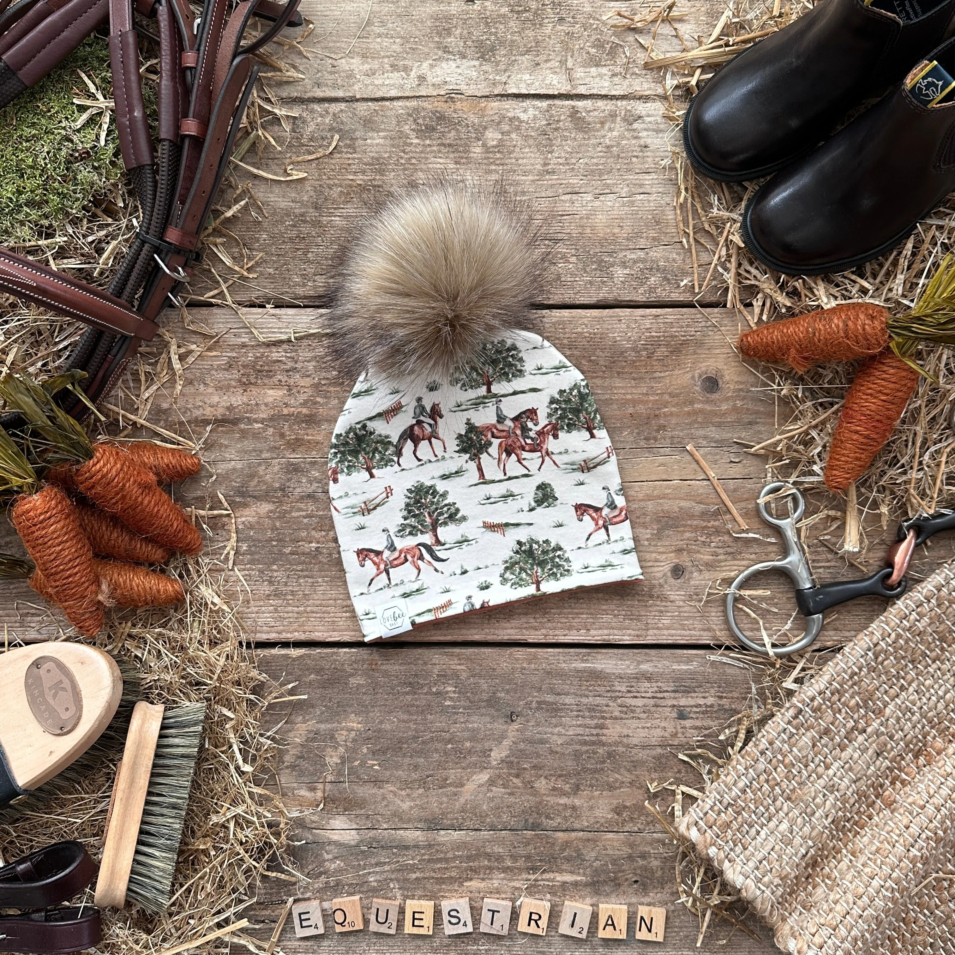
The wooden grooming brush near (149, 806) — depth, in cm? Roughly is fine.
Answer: ~62 centimetres
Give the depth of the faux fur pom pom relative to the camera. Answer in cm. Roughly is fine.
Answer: ~59 centimetres
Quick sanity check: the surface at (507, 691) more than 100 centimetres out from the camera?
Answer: no
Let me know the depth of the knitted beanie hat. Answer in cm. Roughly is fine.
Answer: ~64 centimetres
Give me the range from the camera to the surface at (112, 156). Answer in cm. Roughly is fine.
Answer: ~62 centimetres
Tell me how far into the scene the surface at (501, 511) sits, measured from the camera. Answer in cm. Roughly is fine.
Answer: ~65 centimetres
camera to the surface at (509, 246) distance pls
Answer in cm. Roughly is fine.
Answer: ~61 centimetres
